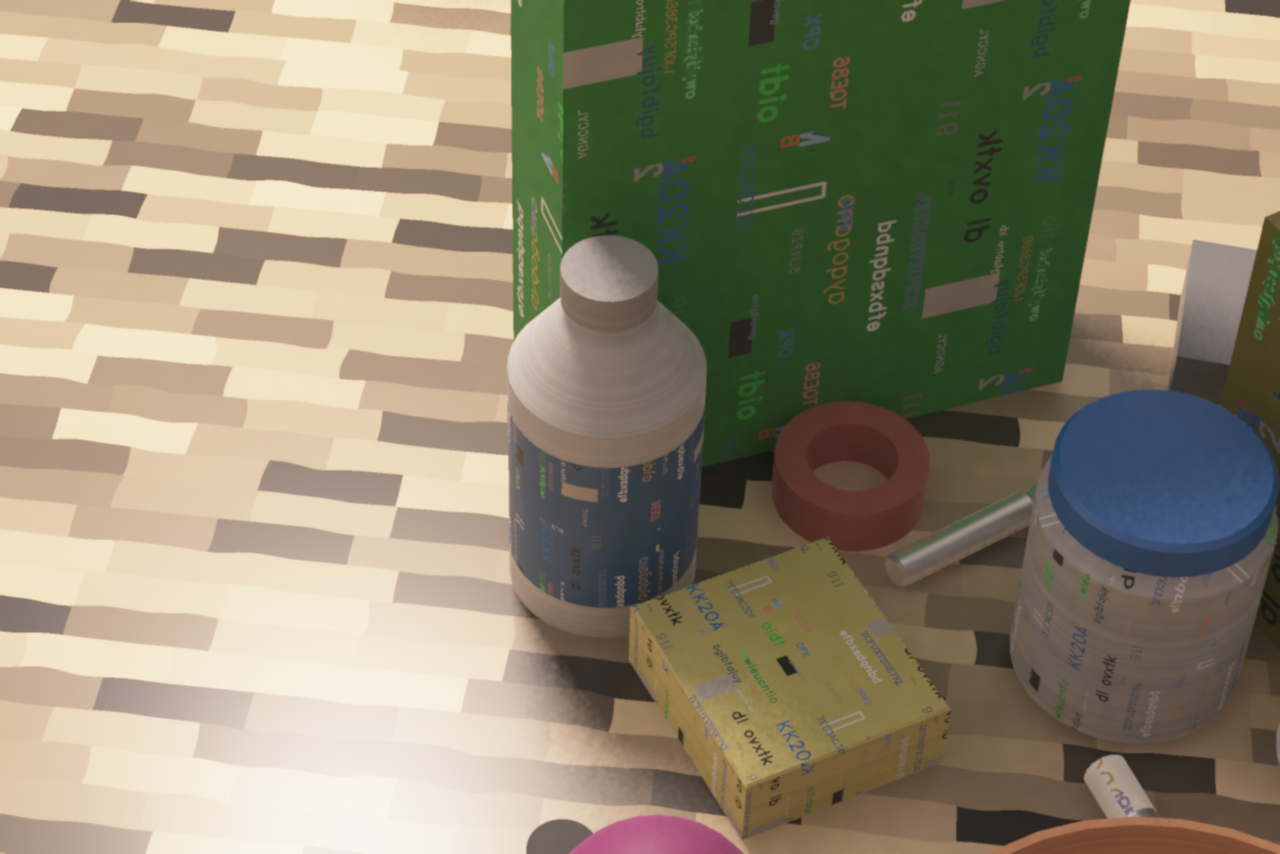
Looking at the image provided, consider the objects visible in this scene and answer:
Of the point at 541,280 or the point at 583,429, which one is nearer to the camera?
the point at 583,429

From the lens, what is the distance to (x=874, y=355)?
3.354ft

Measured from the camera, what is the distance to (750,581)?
96.0 centimetres

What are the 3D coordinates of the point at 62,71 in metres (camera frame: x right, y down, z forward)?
(-0.231, -0.142, 1.178)

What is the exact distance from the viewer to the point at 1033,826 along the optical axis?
929 millimetres

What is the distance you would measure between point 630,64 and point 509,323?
0.209m

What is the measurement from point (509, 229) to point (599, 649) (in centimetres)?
21.0

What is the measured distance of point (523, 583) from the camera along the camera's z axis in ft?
3.217

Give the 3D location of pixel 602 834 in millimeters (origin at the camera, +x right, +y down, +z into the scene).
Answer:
(-11, 118, 849)

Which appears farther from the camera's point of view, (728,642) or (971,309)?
(971,309)

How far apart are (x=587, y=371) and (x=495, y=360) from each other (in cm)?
16.7

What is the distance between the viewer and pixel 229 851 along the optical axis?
91.4cm

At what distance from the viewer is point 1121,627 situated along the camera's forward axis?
2.975ft

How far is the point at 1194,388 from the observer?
3.430ft

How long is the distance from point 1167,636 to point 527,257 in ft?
0.810

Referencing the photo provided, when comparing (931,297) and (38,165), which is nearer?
(931,297)

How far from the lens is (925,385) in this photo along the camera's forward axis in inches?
41.05
